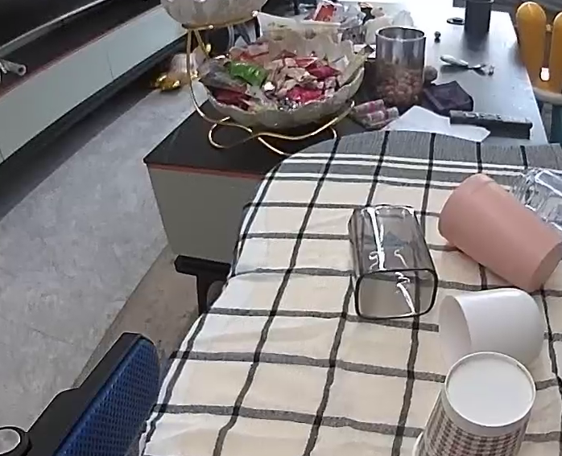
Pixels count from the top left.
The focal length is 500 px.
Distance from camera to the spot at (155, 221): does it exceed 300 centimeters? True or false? False.
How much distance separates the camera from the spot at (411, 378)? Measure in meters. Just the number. 0.356
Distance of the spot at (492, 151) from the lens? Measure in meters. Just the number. 0.598
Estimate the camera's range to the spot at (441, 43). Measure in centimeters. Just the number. 126.0
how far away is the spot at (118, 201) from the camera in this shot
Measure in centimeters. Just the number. 152.4
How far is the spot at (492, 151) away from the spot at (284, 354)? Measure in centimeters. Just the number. 39.7
